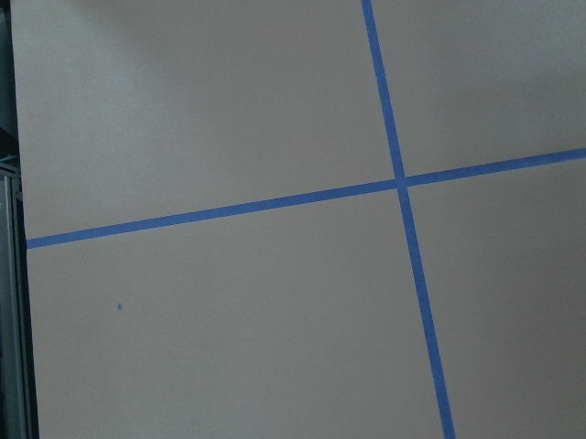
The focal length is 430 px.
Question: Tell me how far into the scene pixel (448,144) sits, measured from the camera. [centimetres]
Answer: 42.3 centimetres

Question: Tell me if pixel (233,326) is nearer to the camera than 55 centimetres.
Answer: yep

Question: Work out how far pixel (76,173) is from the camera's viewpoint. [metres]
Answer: 0.458 metres

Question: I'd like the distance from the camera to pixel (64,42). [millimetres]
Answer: 479 millimetres

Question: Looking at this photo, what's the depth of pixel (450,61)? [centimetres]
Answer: 43.3 centimetres

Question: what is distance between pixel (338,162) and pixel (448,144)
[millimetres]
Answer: 110 millimetres

